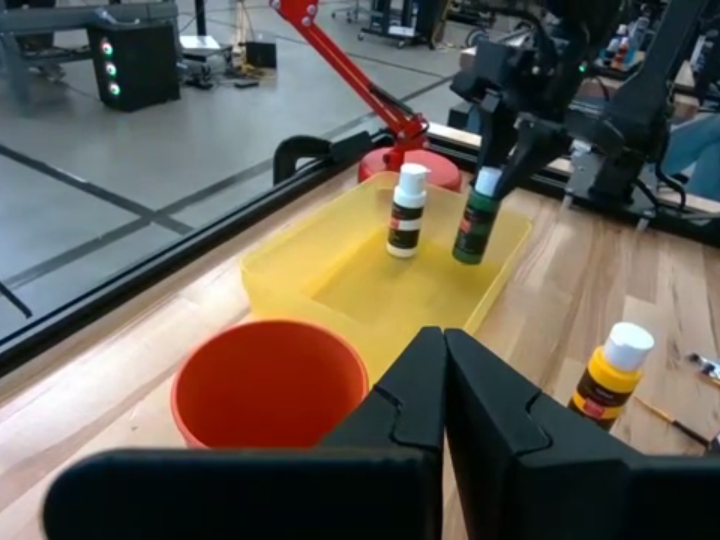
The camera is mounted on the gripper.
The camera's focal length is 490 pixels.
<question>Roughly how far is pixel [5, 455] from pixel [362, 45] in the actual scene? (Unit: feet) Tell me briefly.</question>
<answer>Straight-line distance, pixel [5, 455] to pixel [362, 45]: 18.0 feet.</answer>
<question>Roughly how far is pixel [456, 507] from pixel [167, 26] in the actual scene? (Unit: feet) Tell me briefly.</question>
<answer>Straight-line distance, pixel [456, 507] to pixel [167, 26]: 11.8 feet.</answer>
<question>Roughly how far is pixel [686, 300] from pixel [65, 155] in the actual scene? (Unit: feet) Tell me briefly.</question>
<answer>Straight-line distance, pixel [686, 300] to pixel [65, 155]: 9.4 feet.</answer>
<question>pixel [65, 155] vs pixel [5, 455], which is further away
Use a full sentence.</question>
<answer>Between pixel [5, 455] and pixel [65, 155], the one that lies farther from the camera is pixel [65, 155].</answer>
